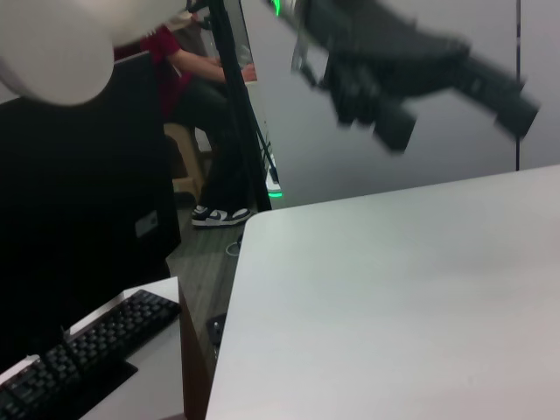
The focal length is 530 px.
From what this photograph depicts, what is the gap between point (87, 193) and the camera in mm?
745

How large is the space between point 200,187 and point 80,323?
5.176ft

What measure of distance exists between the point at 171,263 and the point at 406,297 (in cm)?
167.9

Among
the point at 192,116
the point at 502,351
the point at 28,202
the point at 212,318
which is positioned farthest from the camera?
the point at 192,116

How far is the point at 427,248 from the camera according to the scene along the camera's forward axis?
617 mm

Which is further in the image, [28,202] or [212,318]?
[212,318]

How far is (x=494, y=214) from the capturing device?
2.143 feet

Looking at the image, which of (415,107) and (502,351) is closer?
(502,351)

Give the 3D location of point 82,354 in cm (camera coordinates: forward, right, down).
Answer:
(84.4, -31.9, 22.3)

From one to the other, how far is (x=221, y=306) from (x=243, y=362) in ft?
4.315

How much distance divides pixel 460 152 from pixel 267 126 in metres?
0.307

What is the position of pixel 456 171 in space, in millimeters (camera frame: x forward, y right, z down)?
(853, 274, -66)

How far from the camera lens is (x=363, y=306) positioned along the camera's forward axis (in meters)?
0.550

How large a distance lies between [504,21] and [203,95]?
1.585m

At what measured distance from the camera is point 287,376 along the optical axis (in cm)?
48.6

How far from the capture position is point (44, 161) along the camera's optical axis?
0.677 metres

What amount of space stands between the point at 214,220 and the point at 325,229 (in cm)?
166.1

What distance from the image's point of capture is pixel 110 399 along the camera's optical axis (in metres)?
0.793

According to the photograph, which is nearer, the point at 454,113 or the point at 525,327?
the point at 525,327

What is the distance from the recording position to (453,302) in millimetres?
531

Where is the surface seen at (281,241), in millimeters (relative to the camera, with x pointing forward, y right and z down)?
(691, -5, 37)

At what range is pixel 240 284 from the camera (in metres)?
0.624

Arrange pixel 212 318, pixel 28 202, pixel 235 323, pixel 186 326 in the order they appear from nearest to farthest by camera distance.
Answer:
pixel 235 323 → pixel 28 202 → pixel 186 326 → pixel 212 318
